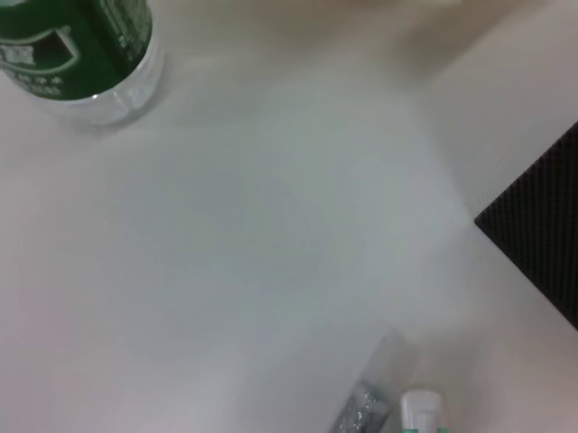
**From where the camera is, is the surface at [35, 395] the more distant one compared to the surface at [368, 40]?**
no

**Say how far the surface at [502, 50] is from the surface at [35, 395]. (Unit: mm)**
About 226 millimeters apart.

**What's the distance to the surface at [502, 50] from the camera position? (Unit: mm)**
That's 233 millimeters.

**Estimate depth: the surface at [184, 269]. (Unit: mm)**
Approximately 207 millimeters.

